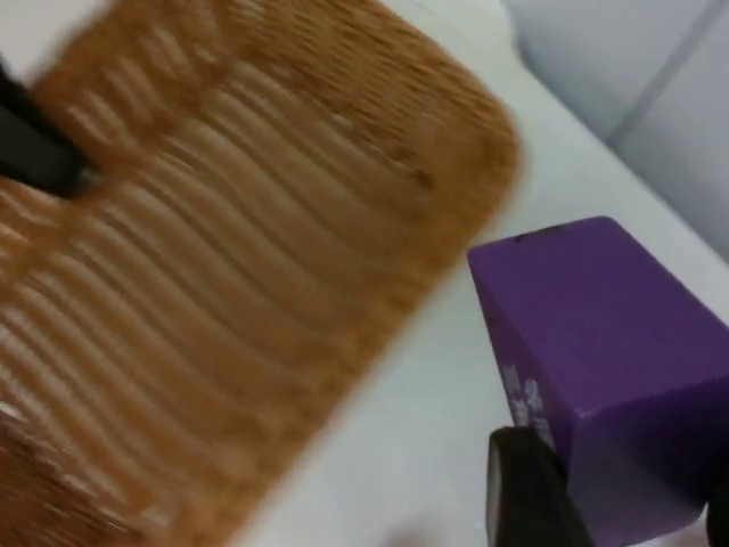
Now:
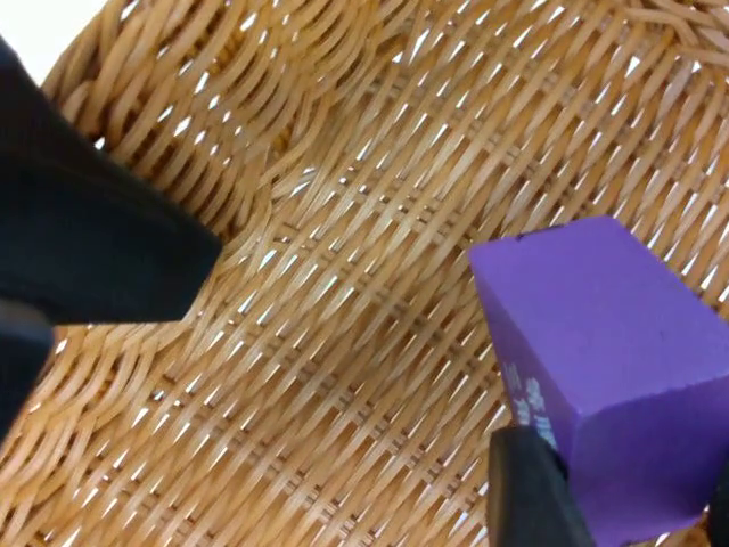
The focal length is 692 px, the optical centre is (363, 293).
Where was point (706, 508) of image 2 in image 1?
on the gripper
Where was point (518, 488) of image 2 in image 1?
on the gripper
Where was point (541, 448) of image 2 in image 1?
on the gripper
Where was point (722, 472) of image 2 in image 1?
on the gripper
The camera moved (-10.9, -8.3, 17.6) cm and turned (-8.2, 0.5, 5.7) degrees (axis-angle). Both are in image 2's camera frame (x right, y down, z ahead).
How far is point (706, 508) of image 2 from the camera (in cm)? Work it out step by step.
Same point in image 1: it moves with the camera, so can't triangulate
Depth ≈ 12.5 cm
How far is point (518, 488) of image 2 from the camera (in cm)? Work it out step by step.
Same point in image 1: it moves with the camera, so can't triangulate
Depth ≈ 9.2 cm
